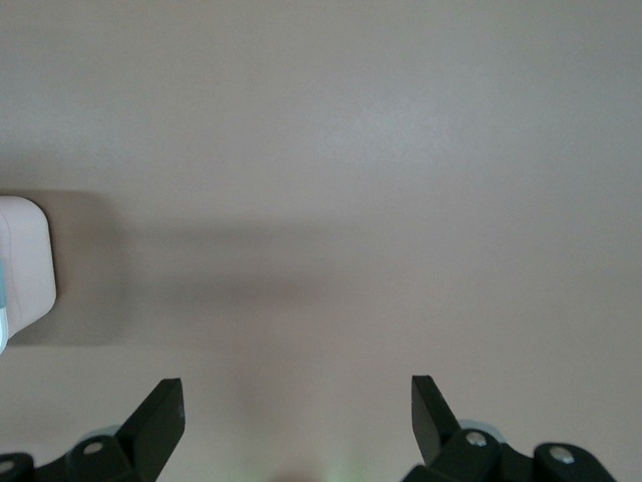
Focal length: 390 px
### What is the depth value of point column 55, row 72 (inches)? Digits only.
22

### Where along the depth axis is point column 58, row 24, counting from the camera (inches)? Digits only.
22

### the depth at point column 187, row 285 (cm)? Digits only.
62

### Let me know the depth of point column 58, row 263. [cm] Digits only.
62

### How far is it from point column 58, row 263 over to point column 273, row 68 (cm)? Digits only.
46

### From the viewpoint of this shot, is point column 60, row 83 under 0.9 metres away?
Yes

